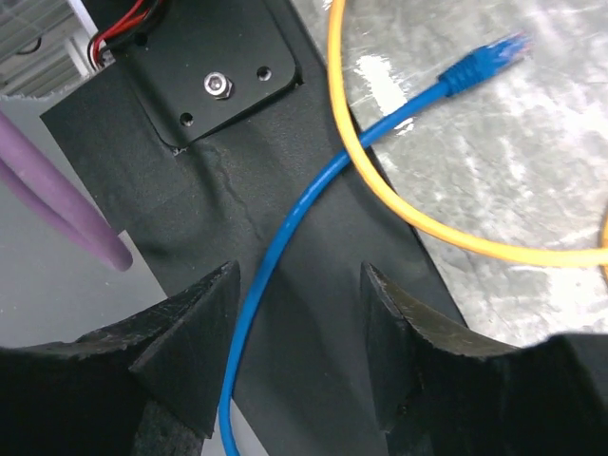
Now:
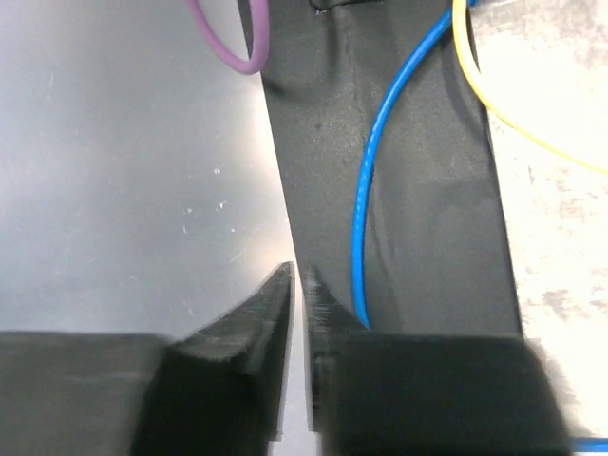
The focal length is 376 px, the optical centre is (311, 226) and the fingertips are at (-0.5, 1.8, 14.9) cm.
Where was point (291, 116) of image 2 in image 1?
[186, 277]
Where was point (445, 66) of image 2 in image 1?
[352, 188]
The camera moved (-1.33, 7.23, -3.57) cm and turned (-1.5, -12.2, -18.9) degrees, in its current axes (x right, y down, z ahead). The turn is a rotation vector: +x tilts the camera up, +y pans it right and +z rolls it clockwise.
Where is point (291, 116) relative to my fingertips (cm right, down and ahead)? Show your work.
Same point in image 1: (186, 277)
Lens distortion: small
With the camera's turn undone = (186, 277) rotated by (1.5, 12.2, 18.9) degrees = (261, 237)
Shift in y = 237 - 116 = 121 px
Pixels from centre = 237 - 226 = 11 px
Depth = (focal length * move down - pixels from centre * move ahead) / shift = (376 * 7.23 - 11 * (-3.57)) / 121 = (2718.48 - (-39.27)) / 121 = 2757.75 / 121 = 22.8 cm
Right of the camera = (x - centre x) * depth / focal length = (291 - 311) * 22.8 / 376 = -1.2 cm
Down from the camera = (y - centre y) * depth / focal length = (116 - 226) * 22.8 / 376 = -6.7 cm
Offset = (right, down, depth) - fingertips = (-1.2, -6.7, 22.8) - (-0.5, 1.8, 14.9) = (-0.7, -8.5, 7.9) cm
Between the fingers? no
